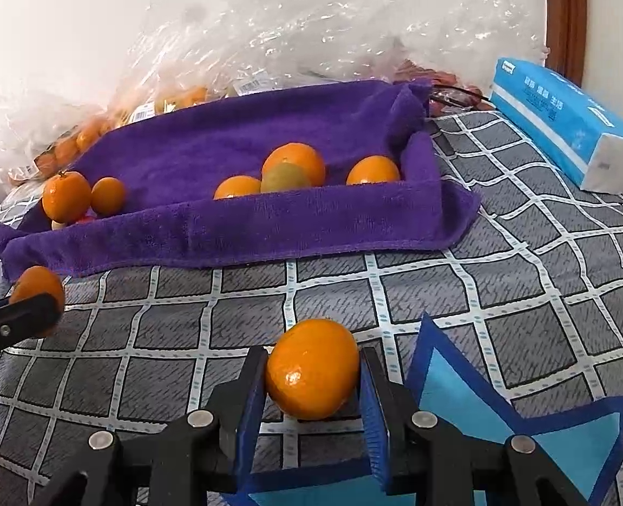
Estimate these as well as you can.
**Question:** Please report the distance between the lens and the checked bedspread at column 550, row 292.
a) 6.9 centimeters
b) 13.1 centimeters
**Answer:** b

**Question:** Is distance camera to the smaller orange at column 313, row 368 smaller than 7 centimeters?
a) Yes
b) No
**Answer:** b

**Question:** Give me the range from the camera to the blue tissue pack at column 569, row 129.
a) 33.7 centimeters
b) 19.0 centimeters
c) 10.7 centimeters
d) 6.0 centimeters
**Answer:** b

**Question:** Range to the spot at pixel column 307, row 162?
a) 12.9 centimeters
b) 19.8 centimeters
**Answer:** b

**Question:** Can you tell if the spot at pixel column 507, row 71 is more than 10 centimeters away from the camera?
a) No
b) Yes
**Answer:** b

